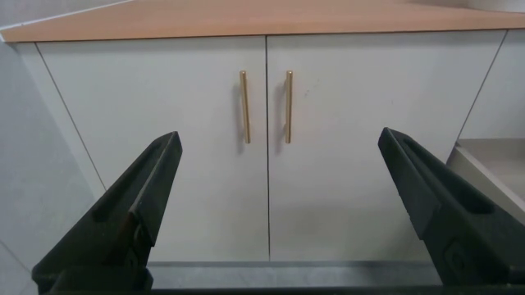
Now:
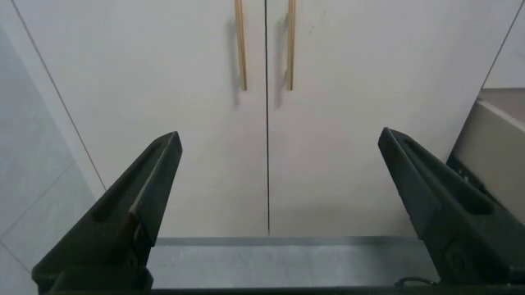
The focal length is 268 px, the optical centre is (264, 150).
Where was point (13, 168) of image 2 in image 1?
[44, 212]
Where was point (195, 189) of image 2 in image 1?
[202, 220]
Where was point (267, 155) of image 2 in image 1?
[268, 192]
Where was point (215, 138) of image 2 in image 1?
[221, 178]
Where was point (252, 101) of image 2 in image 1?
[254, 148]
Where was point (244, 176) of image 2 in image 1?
[247, 209]
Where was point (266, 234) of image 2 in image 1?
[266, 258]
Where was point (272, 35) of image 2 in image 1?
[272, 97]
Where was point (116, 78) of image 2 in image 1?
[134, 130]
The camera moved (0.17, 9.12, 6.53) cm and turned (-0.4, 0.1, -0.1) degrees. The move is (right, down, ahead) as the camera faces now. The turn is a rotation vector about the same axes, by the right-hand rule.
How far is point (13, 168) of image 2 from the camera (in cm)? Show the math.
In image 1: (44, 212)
Lens distortion: too large to triangulate
Depth by eye: about 47.5 cm
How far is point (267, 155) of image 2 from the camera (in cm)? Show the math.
In image 1: (268, 192)
Lens distortion: small
Corrected for the turn = (268, 192) rotated by (0.4, -0.1, 0.1) degrees = (267, 190)
Parallax in y = 190 - 155 = 35 px
Pixels from centre = 190 - 150 = 40 px
Depth = (focal length * move down - pixels from centre * move ahead) / parallax = (268 * 9.12 - 40 * 6.53) / 35 = (2444.16 - 261.2) / 35 = 2182.96 / 35 = 62.4 cm
